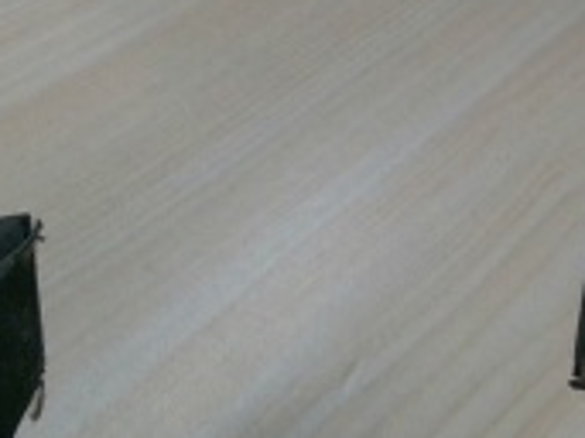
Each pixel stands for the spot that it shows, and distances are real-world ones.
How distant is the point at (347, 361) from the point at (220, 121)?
~73 millimetres

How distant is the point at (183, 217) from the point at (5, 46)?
~77 millimetres

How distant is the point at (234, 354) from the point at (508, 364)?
~59 millimetres

